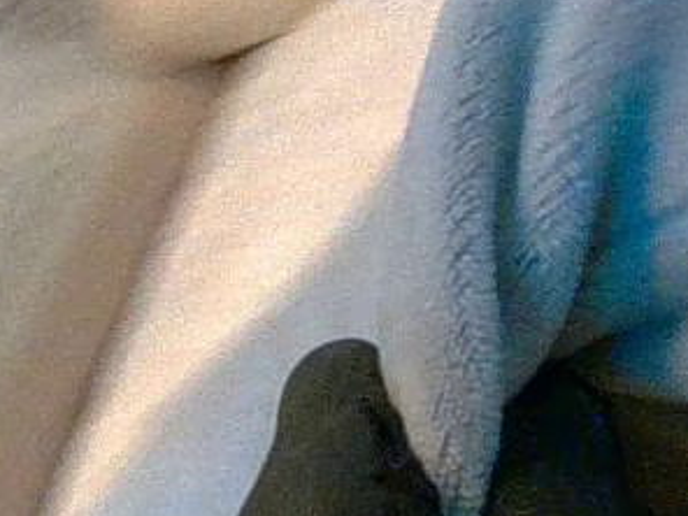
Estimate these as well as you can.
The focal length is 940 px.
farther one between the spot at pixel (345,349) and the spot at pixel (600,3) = the spot at pixel (345,349)
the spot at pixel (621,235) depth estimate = 73mm
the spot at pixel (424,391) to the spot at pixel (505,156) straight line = 19mm
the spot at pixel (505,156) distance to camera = 71mm
